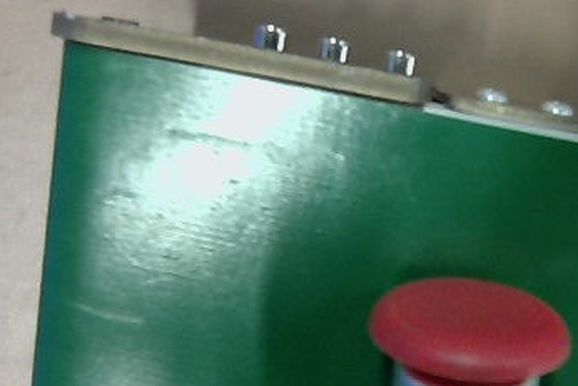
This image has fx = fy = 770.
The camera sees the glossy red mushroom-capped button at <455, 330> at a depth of 15.3 cm.
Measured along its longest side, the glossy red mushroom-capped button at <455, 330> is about 4.0 cm.
